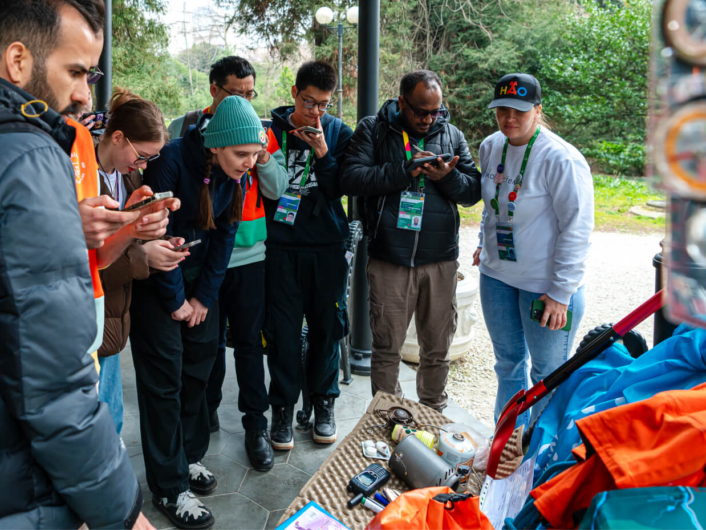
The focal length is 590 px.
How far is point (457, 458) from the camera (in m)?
1.959
